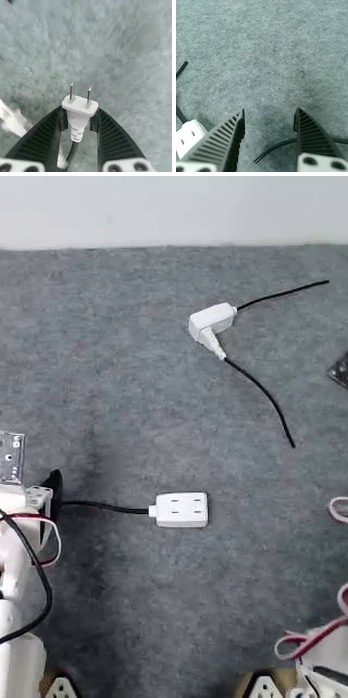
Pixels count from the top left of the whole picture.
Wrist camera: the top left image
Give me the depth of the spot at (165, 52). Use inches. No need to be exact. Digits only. 8
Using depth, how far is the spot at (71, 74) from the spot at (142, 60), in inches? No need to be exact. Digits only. 3
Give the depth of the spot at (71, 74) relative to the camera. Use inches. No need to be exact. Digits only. 7
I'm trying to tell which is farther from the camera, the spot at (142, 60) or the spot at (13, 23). spot at (142, 60)
